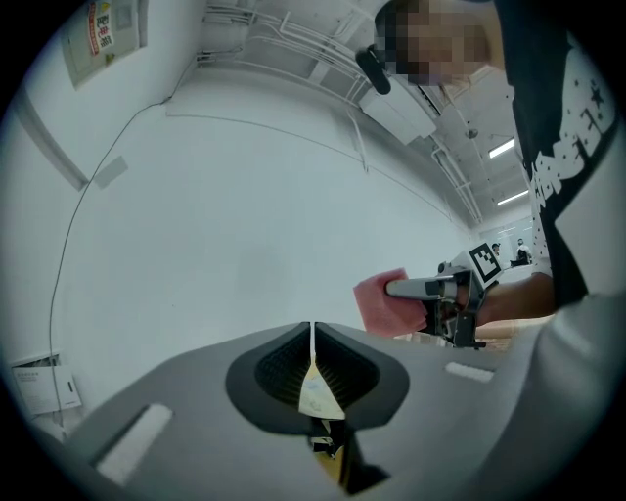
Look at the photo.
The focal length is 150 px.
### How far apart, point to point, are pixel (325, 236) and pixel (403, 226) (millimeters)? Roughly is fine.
878

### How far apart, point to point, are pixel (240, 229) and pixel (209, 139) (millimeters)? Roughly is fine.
623

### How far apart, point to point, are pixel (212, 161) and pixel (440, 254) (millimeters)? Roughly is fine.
2393

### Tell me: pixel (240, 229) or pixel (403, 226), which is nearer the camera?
pixel (240, 229)

